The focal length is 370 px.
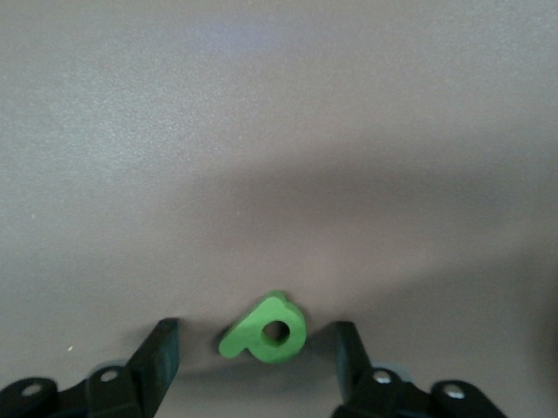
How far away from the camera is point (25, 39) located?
13.7cm

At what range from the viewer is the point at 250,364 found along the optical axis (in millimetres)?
154

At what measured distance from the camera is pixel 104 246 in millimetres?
148

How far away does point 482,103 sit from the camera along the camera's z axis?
5.44 inches

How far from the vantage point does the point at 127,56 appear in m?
0.137

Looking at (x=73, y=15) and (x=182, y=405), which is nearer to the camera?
(x=73, y=15)

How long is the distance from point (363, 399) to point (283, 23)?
0.127 metres

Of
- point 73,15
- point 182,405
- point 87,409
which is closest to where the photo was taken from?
point 87,409

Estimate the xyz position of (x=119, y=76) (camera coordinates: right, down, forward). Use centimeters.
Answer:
(-6.0, -5.0, 13.8)

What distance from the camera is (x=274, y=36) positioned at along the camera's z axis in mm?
136

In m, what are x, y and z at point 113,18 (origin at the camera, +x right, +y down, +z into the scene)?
(-0.061, -0.070, 0.136)

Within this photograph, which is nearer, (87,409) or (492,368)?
(87,409)

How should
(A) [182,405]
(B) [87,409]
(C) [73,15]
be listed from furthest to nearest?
1. (A) [182,405]
2. (C) [73,15]
3. (B) [87,409]

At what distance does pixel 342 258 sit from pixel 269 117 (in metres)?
0.062

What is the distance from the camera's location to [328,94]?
0.454ft

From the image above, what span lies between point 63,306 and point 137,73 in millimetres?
97

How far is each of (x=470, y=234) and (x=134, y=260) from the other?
0.439ft

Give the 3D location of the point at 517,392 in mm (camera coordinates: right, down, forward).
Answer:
(100, 77, 155)

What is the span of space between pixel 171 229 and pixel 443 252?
0.353 ft

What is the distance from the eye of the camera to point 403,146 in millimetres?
141

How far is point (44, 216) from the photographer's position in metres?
0.147

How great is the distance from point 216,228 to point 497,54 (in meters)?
0.125

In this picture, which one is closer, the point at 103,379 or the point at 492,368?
the point at 103,379
